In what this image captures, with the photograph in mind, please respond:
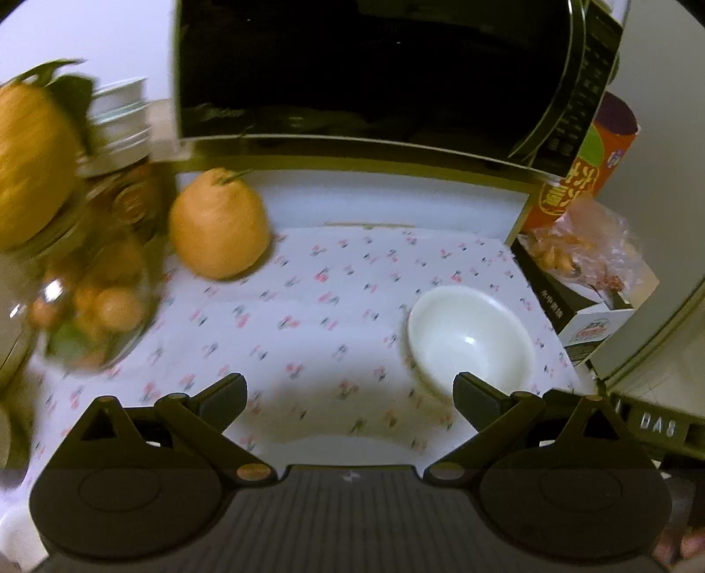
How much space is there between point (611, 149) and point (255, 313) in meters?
0.68

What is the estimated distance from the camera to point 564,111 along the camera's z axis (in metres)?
0.24

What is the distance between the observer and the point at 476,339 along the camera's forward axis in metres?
0.28

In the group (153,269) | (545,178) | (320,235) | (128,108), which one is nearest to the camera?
(128,108)

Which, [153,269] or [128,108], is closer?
[128,108]

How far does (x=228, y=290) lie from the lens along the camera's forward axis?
0.924 feet

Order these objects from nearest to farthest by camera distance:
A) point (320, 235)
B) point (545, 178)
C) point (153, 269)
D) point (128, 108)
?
point (128, 108) < point (153, 269) < point (320, 235) < point (545, 178)

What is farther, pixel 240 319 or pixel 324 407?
pixel 240 319

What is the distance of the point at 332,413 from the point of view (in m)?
0.23

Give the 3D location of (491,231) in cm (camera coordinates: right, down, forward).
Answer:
(20.7, -10.1, 44.3)

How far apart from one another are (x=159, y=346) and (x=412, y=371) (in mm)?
206

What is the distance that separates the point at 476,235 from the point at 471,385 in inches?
13.23

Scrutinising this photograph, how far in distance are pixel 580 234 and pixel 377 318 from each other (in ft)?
1.55

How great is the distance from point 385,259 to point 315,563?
1.058 ft

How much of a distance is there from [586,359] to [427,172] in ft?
2.16

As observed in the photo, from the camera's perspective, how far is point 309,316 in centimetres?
28.0

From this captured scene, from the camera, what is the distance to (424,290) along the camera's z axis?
1.073 ft

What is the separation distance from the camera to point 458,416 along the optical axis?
0.784 ft

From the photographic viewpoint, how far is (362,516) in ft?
0.15

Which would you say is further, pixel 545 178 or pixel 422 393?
pixel 545 178

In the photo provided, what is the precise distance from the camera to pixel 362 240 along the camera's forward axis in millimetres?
360

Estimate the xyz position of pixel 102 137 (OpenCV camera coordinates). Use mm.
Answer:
(-196, -128, 178)

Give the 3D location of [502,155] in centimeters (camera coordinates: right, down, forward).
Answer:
(16.0, -15.4, 29.7)
